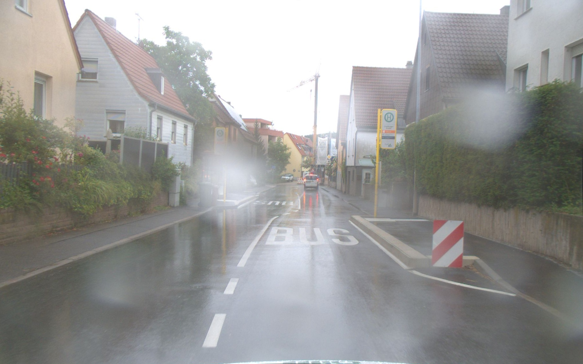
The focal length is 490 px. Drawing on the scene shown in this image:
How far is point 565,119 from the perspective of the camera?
8.82 metres

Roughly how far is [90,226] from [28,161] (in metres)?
2.68

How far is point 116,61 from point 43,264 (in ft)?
60.0

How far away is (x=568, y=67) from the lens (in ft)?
41.3

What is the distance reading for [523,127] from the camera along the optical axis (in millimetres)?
9680

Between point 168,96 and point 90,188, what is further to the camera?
point 168,96

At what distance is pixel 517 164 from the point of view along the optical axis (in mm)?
10035

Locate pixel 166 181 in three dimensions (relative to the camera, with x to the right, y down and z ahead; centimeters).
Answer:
(-538, 10, 2027)

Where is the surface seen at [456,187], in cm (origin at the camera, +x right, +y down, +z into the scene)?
(436, 23, 1338)

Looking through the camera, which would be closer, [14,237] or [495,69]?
[14,237]

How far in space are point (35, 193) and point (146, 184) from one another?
6892 mm

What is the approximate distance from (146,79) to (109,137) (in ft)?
16.0

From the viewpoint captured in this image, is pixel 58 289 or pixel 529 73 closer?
pixel 58 289

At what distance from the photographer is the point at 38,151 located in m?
11.1

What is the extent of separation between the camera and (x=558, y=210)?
8.59 meters

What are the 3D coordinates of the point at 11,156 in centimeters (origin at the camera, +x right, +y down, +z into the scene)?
(-617, -46, 1061)

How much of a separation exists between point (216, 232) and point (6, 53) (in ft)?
40.2

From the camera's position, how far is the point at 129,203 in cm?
1621

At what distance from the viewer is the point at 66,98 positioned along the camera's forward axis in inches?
624

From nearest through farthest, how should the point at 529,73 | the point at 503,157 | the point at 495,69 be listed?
the point at 503,157
the point at 529,73
the point at 495,69

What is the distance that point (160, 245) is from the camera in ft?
65.1

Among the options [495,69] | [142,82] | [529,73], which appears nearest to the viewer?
[529,73]

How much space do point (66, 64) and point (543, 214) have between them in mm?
14260
